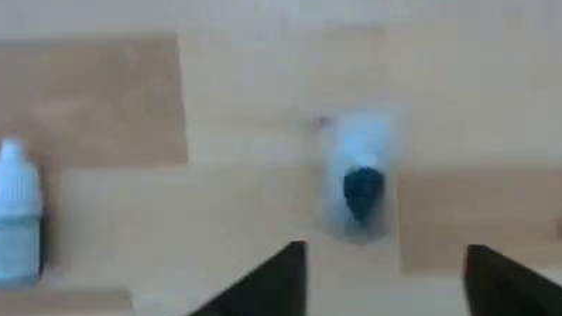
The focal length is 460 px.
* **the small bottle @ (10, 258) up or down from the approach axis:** Down
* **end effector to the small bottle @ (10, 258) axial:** 4 cm
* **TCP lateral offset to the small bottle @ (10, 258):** Left 12 cm
